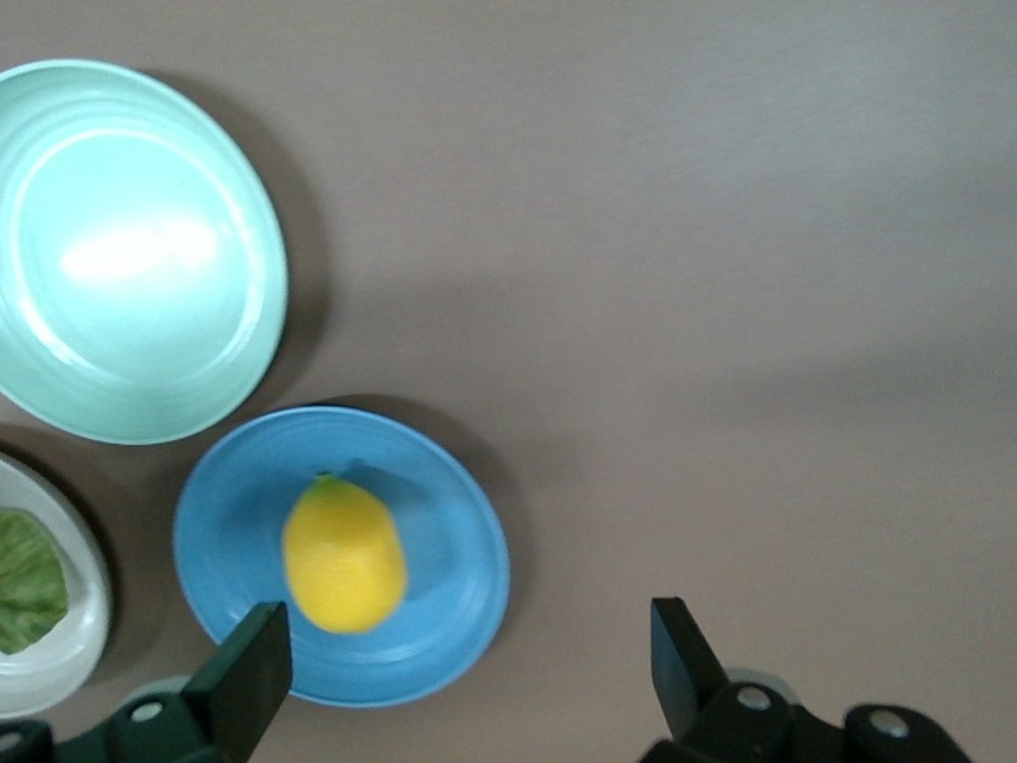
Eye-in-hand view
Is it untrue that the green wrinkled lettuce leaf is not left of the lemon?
yes
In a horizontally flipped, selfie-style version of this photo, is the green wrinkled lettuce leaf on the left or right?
right
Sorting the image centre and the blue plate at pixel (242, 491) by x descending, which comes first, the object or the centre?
the centre
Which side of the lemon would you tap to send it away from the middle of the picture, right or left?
right
